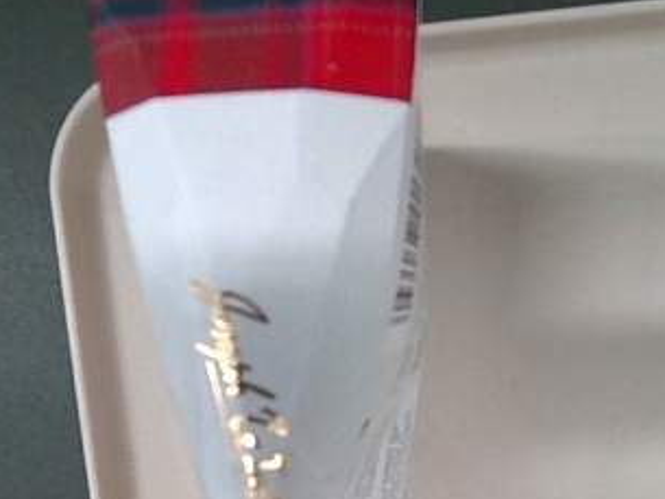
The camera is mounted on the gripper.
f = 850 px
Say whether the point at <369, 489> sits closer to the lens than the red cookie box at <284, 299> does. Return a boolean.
false
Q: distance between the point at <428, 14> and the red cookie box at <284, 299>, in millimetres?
163 mm
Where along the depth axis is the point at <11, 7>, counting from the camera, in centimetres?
25.1 cm
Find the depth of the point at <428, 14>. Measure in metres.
0.239 m
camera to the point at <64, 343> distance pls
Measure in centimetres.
24.8 cm
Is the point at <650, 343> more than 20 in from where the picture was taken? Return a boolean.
false
